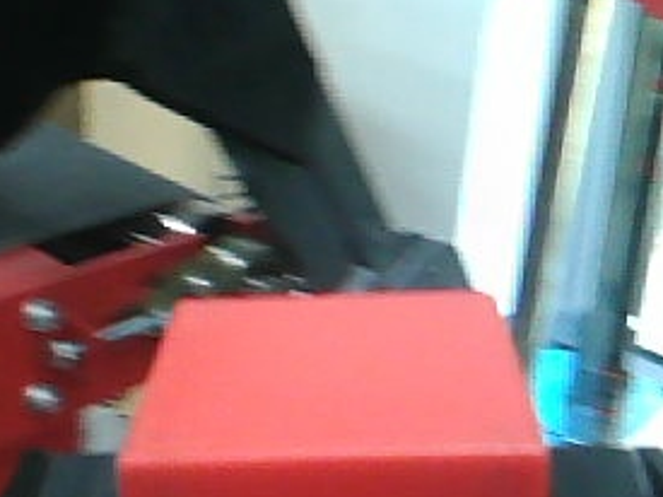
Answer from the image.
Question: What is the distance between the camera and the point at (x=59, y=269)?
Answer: Roughly 0.719 m from the viewpoint.

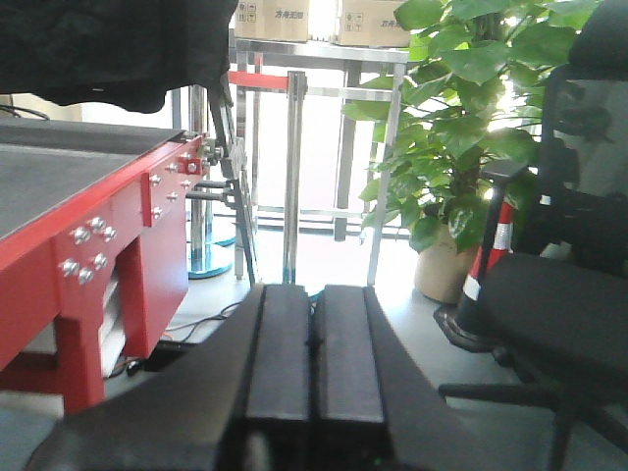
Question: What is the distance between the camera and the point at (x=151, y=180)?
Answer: Roughly 0.723 m from the viewpoint.

